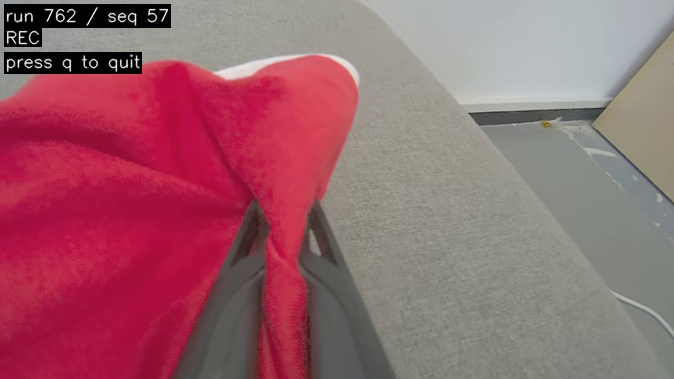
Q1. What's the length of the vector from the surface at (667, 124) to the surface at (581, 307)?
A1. Looks like 892 millimeters.

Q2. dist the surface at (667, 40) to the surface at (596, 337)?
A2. Best guess: 957 millimeters.

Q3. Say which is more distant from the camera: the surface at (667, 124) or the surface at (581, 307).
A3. The surface at (667, 124) lies farther out.

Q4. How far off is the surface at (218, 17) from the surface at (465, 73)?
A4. The distance is about 561 millimeters.

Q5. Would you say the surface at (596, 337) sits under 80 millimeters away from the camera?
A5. No

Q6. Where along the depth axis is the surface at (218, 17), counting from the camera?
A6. 295 millimeters, roughly.

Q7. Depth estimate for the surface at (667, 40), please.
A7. Roughly 850 millimeters from the viewpoint.

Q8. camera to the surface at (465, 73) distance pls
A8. That's 744 millimeters.

